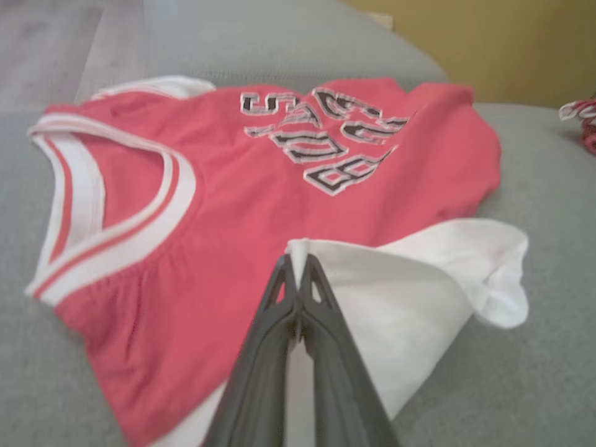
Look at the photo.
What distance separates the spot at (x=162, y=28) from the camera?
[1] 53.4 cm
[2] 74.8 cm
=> 1
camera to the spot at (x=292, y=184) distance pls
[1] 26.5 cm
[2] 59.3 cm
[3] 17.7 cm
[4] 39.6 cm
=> 3
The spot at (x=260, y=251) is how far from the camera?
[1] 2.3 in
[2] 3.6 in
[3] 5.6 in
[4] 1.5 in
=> 3
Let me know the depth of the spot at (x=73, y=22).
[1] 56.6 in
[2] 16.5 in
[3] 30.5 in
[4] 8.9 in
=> 1
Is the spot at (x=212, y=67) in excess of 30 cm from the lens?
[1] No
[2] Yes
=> 2
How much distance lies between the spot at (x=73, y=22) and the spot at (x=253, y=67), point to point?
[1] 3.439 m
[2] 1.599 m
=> 2
